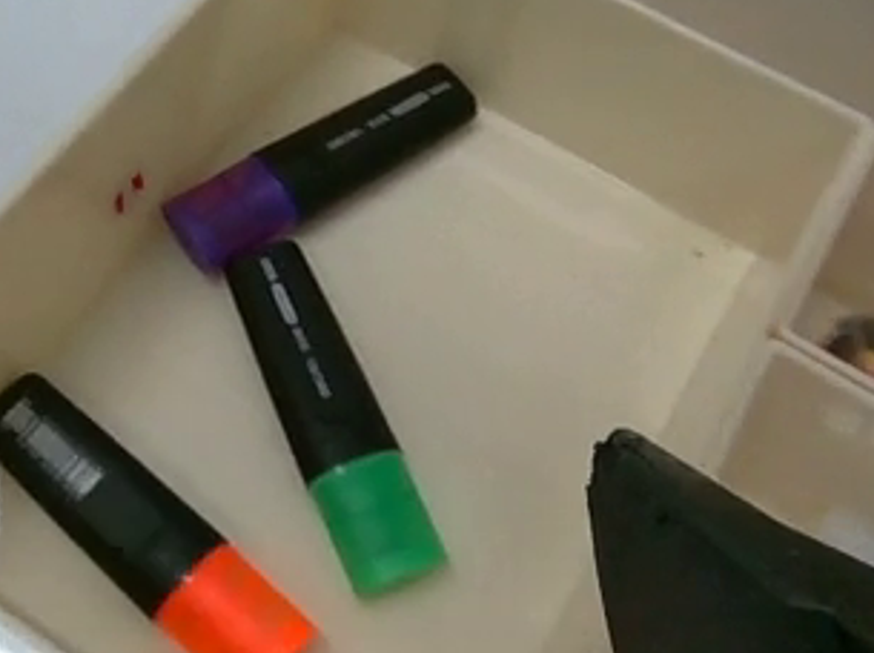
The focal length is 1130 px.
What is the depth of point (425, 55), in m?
0.366
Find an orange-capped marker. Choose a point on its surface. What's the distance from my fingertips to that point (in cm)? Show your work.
Where the fingertips would meet: at (287, 454), depth ~ 14.9 cm
Orange-capped marker: at (118, 511), depth ~ 28.4 cm
Forward = object depth - fingertip depth = 28.4 - 14.9 = 13.5 cm
Right of the fingertips ~ -4.8 cm
Down from the fingertips ~ 3.2 cm
Distance = sqrt(forward**2 + right**2 + down**2) = sqrt(13.5**2 + (-4.8)**2 + 3.2**2) = 14.7 cm
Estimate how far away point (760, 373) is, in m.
0.257
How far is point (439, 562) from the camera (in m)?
0.289
